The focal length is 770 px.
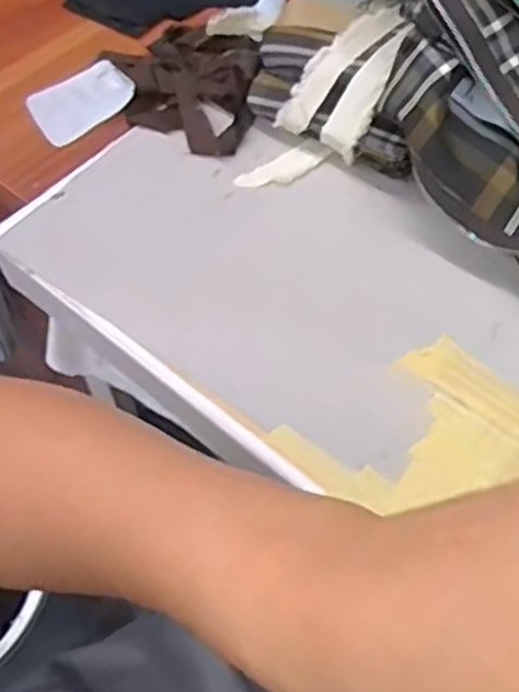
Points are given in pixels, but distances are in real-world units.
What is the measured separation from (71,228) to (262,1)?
279 mm

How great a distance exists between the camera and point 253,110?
601mm

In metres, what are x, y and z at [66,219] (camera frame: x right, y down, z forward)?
(-0.140, -0.093, 0.561)

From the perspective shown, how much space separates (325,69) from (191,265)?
179mm

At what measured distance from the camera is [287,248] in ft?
1.785

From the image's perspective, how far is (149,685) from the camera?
2.010ft

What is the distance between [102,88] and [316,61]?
19.3 cm

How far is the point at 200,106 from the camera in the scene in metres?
0.613

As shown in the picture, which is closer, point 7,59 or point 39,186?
point 39,186

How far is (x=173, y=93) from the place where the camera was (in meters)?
0.618

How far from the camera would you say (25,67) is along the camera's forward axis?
660mm

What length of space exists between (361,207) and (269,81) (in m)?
0.128

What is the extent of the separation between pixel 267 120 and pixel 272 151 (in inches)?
1.10

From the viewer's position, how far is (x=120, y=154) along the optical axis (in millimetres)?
595

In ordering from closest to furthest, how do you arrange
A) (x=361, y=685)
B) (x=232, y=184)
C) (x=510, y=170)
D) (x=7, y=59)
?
(x=361, y=685) < (x=510, y=170) < (x=232, y=184) < (x=7, y=59)

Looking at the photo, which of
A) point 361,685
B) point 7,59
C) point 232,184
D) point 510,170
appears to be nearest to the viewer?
point 361,685

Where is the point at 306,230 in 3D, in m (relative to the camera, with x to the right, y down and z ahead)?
(0.034, -0.084, 0.551)

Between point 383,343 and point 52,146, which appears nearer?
point 383,343

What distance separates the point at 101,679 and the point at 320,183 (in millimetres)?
394

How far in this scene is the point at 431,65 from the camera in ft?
1.617

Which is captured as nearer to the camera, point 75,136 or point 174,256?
point 174,256

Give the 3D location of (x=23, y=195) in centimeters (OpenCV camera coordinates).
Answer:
(-18.0, -11.6, 59.1)

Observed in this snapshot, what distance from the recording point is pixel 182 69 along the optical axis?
63.0cm
